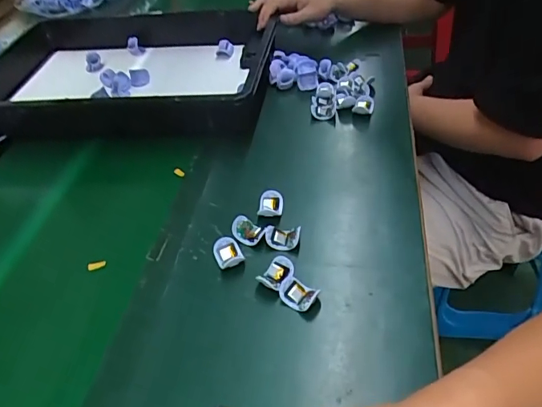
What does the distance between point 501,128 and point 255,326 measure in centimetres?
45.2

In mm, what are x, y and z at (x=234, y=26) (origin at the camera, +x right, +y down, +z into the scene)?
(-74, -358, 921)

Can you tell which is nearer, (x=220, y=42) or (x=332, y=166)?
(x=332, y=166)

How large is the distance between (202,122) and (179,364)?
1.248 feet

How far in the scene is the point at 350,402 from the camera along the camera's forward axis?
0.419 metres

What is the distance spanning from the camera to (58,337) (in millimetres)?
629

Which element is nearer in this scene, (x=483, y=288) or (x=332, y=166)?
(x=332, y=166)

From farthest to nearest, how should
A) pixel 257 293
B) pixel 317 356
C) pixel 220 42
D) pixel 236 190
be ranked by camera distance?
pixel 220 42 > pixel 236 190 > pixel 257 293 > pixel 317 356

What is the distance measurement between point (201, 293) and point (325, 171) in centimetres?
25.0

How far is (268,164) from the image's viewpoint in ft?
2.153

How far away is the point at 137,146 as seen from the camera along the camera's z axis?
0.779 m

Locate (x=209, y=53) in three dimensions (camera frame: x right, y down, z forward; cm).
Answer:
(-12.8, -31.5, 95.3)

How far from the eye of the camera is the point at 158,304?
51.1 cm

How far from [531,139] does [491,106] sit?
0.259 ft

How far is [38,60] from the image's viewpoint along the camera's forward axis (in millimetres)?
1069

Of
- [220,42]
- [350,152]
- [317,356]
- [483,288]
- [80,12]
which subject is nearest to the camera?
[317,356]

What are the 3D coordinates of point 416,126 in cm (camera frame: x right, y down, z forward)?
(24.1, -12.8, 75.5)

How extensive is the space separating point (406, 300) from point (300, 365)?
0.134 metres

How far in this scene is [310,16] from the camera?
35.78 inches

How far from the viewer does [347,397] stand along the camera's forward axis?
0.421 metres

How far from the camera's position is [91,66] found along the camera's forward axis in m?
0.933

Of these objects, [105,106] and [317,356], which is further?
[105,106]

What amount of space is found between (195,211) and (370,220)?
0.762 ft
